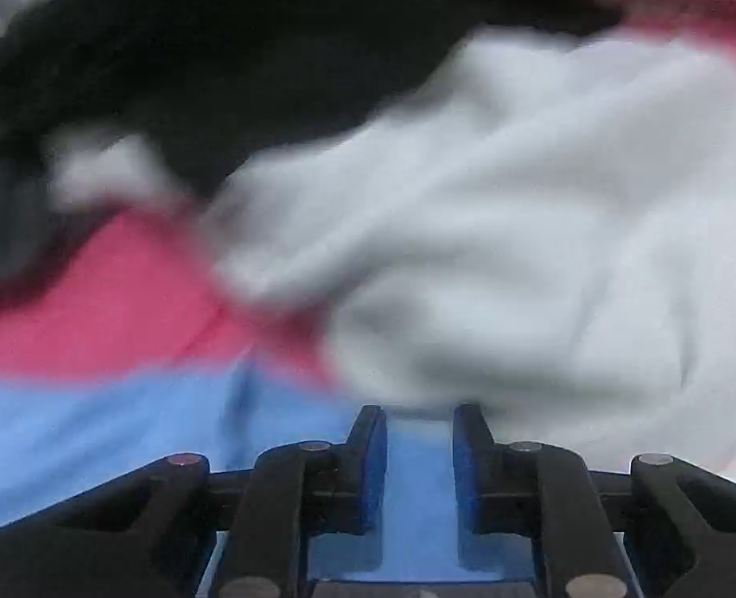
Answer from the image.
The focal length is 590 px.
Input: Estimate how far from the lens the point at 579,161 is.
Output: 15.2cm
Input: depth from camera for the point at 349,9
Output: 17.6cm
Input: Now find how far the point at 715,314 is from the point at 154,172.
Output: 17.9cm
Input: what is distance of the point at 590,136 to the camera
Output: 15.3cm
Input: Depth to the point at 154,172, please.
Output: 18.9cm
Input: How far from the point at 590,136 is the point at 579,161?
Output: 0.9cm
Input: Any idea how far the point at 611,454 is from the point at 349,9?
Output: 15.3cm
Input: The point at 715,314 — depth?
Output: 14.2cm
